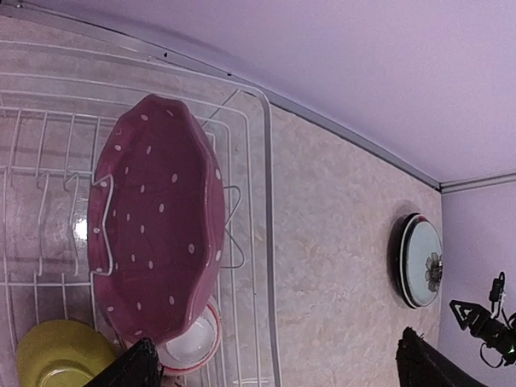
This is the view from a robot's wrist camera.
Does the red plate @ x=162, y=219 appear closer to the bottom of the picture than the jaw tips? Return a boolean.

False

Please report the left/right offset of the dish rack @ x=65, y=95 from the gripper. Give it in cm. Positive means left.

+23.5

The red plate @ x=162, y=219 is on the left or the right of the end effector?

left

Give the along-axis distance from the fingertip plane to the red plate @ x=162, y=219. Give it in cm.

11.6

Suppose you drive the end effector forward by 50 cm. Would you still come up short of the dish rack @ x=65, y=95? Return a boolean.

False

